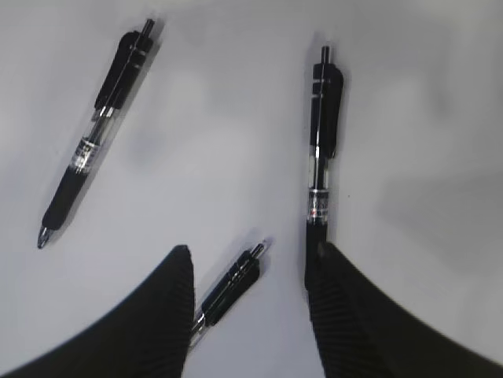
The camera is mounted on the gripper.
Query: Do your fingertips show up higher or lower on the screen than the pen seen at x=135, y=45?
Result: The fingertips are lower in the photo.
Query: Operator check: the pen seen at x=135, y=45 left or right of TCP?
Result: That's left.
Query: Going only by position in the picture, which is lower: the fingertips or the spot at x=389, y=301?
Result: The spot at x=389, y=301 is lower in the picture.
